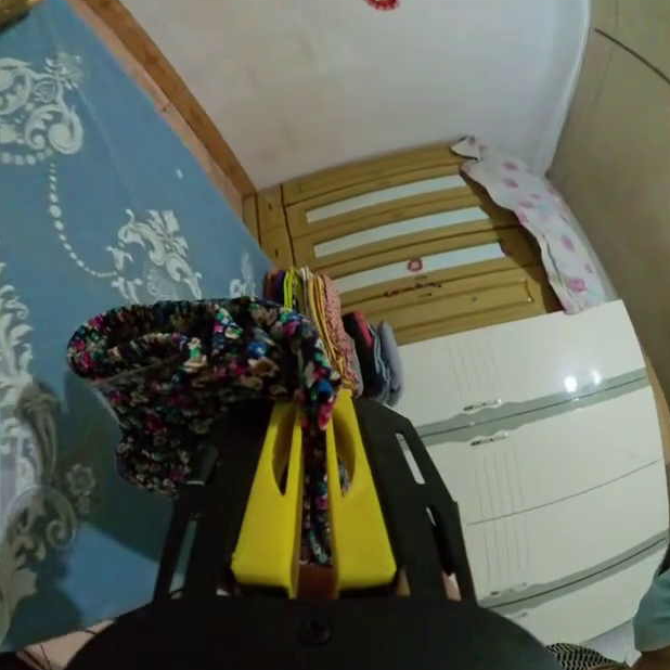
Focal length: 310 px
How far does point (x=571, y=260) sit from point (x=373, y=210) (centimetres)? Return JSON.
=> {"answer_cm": 201.0}
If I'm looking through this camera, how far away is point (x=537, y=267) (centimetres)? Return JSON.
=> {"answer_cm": 254.2}
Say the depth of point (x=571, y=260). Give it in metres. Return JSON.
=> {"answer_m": 2.380}
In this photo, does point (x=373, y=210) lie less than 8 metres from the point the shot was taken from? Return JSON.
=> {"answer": true}
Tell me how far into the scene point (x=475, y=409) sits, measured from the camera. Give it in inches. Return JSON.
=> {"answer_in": 87.7}
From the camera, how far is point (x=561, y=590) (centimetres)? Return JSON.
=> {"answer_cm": 154.2}
